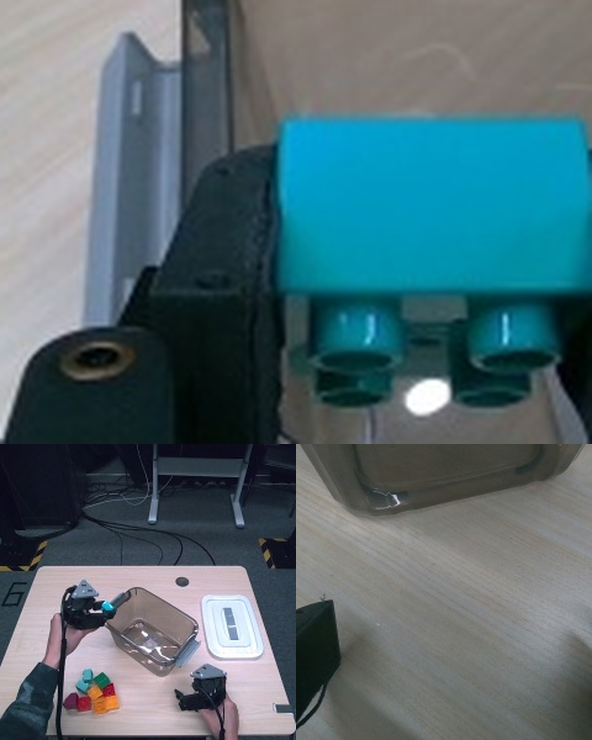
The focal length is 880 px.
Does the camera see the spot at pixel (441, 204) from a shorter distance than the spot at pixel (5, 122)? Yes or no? Yes.
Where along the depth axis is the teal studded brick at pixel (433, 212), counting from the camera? Approx. 9.1 cm.
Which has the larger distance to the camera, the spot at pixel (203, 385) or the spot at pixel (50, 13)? The spot at pixel (50, 13).
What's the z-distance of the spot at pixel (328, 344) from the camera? Approx. 8.7 cm.
